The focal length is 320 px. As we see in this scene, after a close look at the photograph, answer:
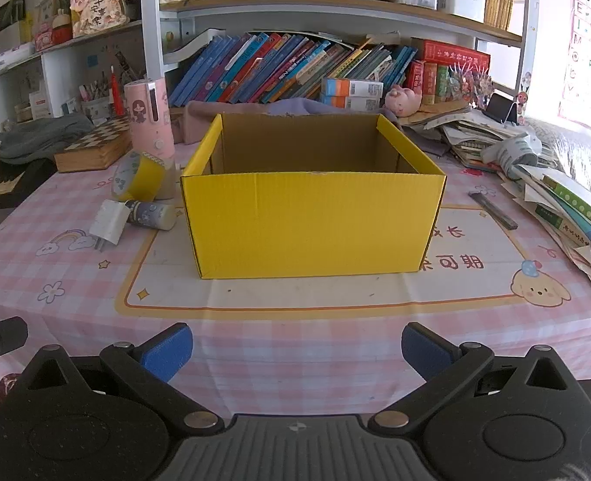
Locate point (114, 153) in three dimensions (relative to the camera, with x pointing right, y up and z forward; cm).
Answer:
(-38.7, 18.9, 60.1)

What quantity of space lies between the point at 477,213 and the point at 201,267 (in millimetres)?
417

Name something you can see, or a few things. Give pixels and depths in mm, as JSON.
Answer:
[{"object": "table", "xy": [306, 318], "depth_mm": 298}]

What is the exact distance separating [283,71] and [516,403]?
2.798 feet

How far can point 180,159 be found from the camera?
0.60 meters

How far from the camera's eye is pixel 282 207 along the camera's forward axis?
11.53 inches

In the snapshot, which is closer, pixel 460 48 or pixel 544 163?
pixel 544 163

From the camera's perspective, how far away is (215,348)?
282 mm

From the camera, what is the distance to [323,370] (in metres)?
0.29

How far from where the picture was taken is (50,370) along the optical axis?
6.4 cm

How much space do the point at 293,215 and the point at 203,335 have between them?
138mm

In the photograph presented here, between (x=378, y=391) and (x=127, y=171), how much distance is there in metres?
0.47

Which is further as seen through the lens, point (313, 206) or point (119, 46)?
point (119, 46)

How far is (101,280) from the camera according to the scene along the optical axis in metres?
0.33

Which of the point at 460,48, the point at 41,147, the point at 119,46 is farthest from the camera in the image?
the point at 119,46

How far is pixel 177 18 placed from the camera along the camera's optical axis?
0.76m

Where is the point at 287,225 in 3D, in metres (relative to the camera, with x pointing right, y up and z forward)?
(-0.008, 0.014, 0.304)

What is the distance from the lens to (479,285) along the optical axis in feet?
1.09
